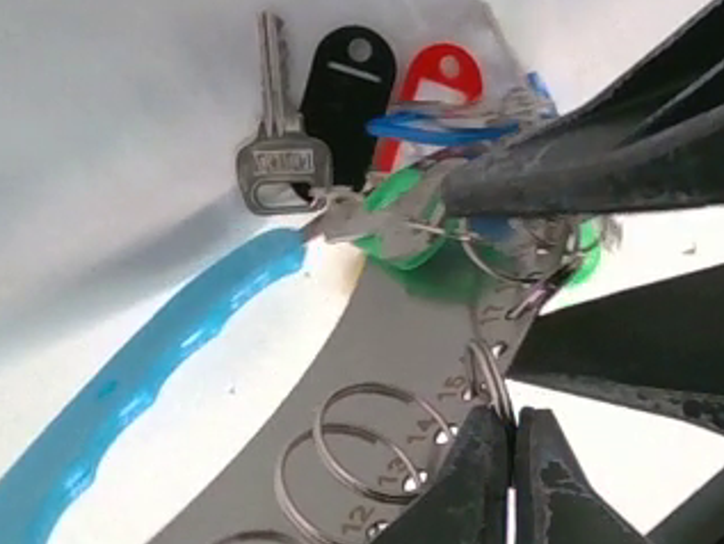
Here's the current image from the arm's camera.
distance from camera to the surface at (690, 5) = 28.7 cm.
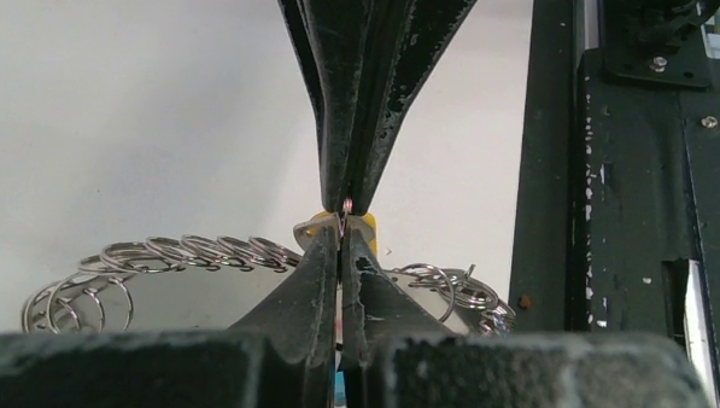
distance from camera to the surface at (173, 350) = 3.3 cm.
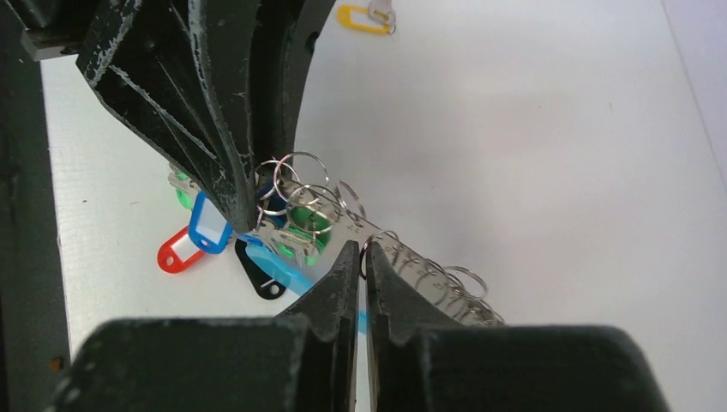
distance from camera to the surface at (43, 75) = 22.7 cm.
